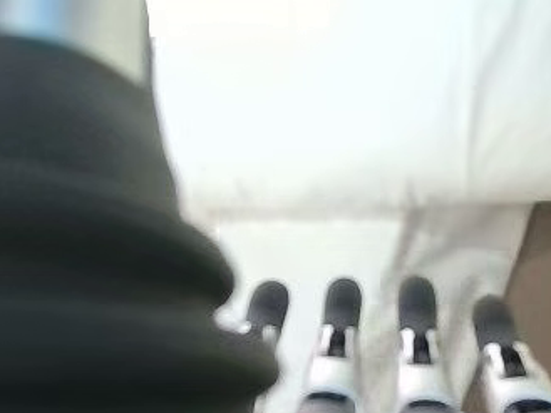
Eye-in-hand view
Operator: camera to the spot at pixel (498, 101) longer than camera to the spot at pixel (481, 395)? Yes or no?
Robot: no
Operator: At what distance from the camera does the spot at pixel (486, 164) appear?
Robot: approximately 41.7 centimeters
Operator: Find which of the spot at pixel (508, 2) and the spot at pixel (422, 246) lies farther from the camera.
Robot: the spot at pixel (422, 246)
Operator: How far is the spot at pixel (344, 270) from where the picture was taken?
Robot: approximately 55.5 centimeters
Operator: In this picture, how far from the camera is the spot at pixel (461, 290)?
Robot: approximately 51.5 centimeters
